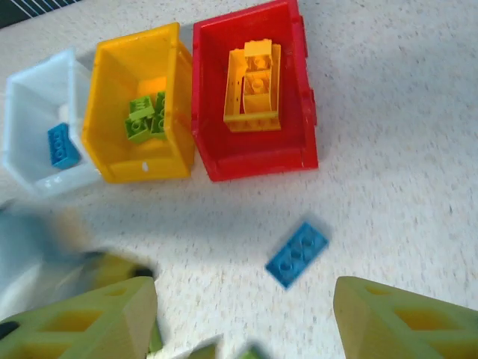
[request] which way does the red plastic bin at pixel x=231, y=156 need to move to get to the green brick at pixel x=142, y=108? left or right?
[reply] left
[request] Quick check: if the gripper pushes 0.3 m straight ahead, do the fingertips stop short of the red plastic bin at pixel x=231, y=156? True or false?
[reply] false
